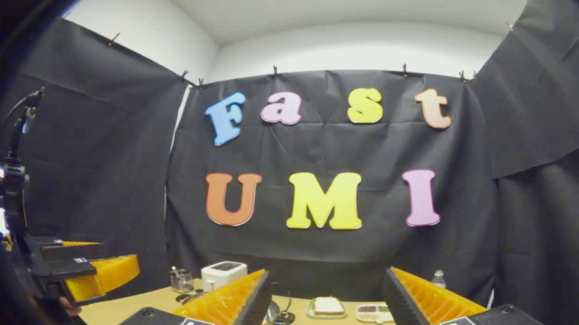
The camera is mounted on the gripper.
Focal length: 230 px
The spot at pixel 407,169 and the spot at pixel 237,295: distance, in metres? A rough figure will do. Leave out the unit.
1.09
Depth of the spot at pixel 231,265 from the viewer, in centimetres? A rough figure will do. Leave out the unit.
85
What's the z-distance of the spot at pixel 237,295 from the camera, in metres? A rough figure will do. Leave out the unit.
0.11
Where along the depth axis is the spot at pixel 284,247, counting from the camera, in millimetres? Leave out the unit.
1023
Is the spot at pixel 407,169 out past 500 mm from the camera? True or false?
true
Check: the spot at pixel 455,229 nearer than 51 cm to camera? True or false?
false
